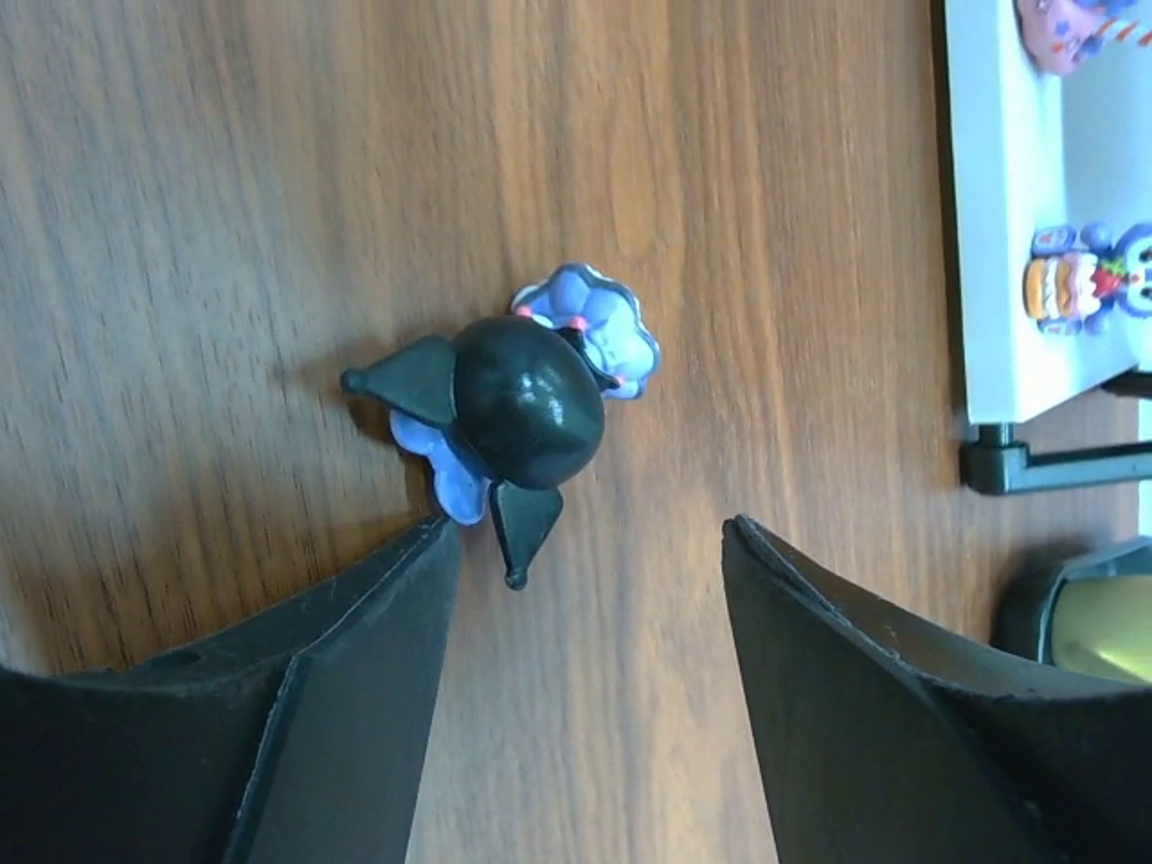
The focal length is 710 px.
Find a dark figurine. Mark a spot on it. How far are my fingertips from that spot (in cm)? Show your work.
Where the fingertips would meet: at (583, 528), depth ≈ 14.9 cm
Dark figurine: at (497, 404), depth ≈ 12.7 cm
Ahead = object depth − fingertip depth = 12.7 − 14.9 = -2.2 cm
Right of the fingertips ≈ -1.5 cm
Down from the fingertips ≈ -2.5 cm
Distance = √(ahead² + right² + down²) = √((-2.2)² + (-1.5)² + (-2.5)²) = 3.7 cm
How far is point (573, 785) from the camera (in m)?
0.18
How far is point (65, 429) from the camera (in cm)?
11.0
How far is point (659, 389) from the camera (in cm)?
19.5
